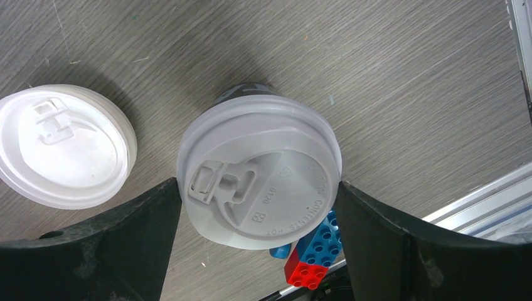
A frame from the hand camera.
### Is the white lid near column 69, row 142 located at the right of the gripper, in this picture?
No

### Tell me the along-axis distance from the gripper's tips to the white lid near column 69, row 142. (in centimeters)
5.1 centimeters

